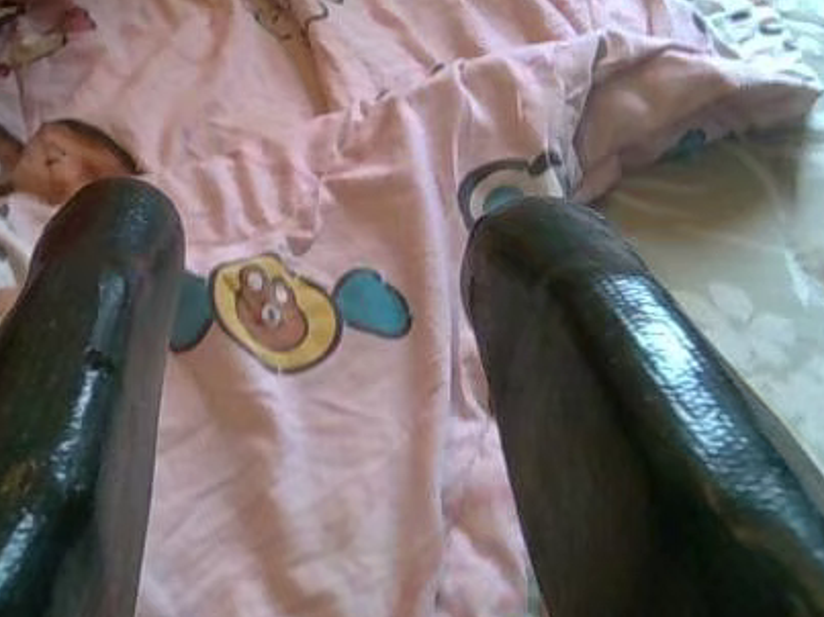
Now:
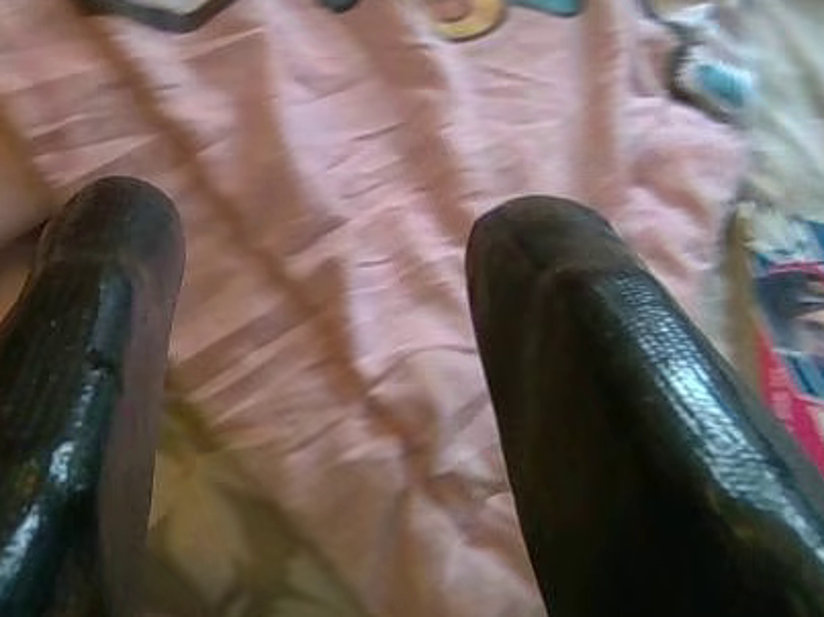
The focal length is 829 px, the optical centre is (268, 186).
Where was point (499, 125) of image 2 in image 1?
[329, 471]
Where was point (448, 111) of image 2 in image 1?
[279, 464]
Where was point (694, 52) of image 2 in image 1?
hidden
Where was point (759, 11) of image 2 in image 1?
hidden
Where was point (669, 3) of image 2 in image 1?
hidden
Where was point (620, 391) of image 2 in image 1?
on the gripper
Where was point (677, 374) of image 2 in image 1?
on the gripper
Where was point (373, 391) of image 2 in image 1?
out of view
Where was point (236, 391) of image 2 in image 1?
out of view
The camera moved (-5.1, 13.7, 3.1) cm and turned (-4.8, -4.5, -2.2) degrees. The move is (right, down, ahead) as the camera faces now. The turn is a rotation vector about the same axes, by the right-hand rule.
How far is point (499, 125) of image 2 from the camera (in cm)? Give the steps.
Same point in image 1: (329, 471)
Lens distortion: small
Corrected for the turn = (329, 471) rotated by (4.8, 4.5, 2.2) degrees = (383, 401)
Disparity in y = 401 − 125 = 276 px
Pixels from centre = 401 − 186 = 215 px
Depth = (focal length × move down − pixels from centre × move ahead) ÷ disparity = (829 × 13.7 − 215 × 3.1) ÷ 276 = (11357.3 − 666.5) ÷ 276 = 10690.8 ÷ 276 = 38.7 cm
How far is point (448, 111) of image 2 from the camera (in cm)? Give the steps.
Same point in image 1: (279, 464)
Lens distortion: small
Corrected for the turn = (279, 464) rotated by (4.8, 4.5, 2.2) degrees = (334, 391)
Disparity in y = 391 − 111 = 280 px
Pixels from centre = 391 − 186 = 205 px
Depth = (focal length × move down − pixels from centre × move ahead) ÷ disparity = (829 × 13.7 − 205 × 3.1) ÷ 280 = (11357.3 − 635.5) ÷ 280 = 10721.8 ÷ 280 = 38.3 cm
